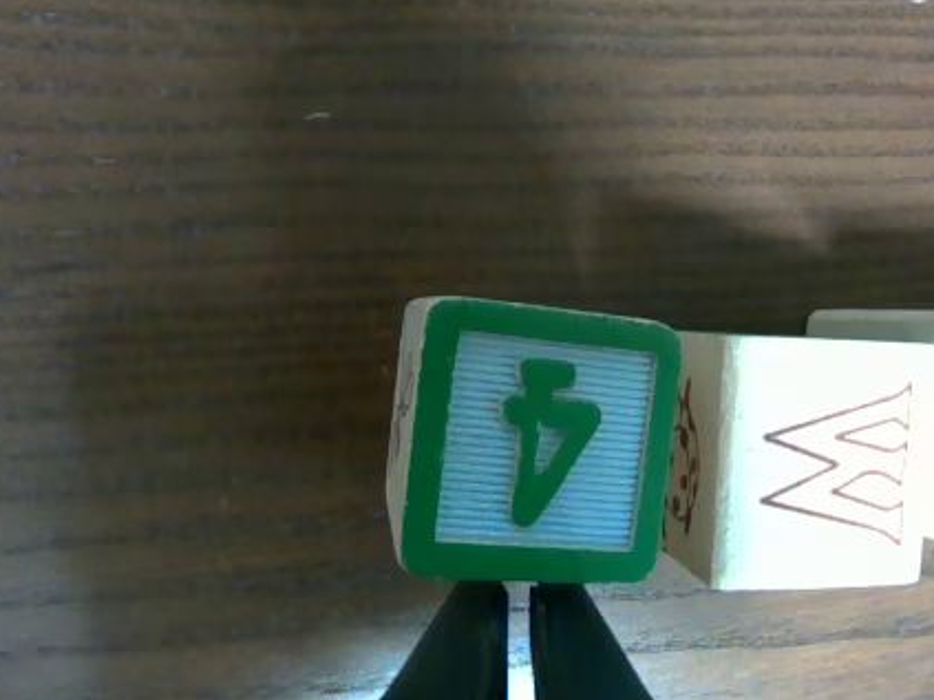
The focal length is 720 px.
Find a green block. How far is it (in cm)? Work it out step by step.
Pixel: (537, 385)
Opposite edges: (515, 579), (545, 306)
Size in the image = sqrt((545 - 515)**2 + (579 - 306)**2) = 275 px
Physical size ~ 2.9 cm
Distance = focal length * physical size / size in the image = 720 * 2.9 / 275 = 7.6 cm
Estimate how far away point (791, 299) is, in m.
0.119
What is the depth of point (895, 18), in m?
0.121
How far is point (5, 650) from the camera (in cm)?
9.5
